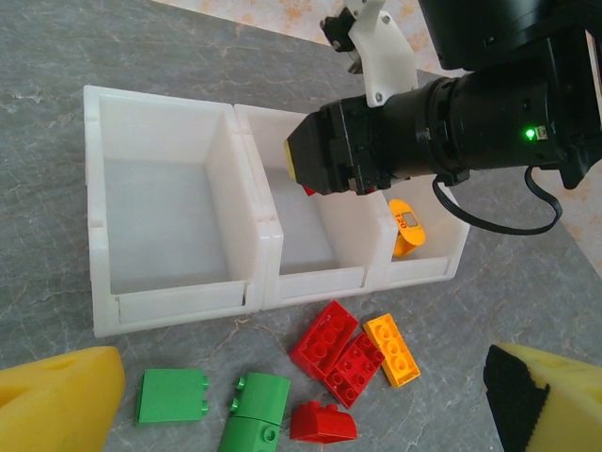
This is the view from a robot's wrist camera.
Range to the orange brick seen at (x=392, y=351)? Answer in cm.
Somewhere near 35.9cm.
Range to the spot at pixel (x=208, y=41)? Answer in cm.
Somewhere near 50.9cm.
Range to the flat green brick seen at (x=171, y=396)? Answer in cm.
Somewhere near 23.8cm.
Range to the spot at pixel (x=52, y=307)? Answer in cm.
Somewhere near 26.4cm.
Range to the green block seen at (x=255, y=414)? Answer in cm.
Somewhere near 25.9cm.
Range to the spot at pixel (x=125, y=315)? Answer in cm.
Somewhere near 24.6cm.
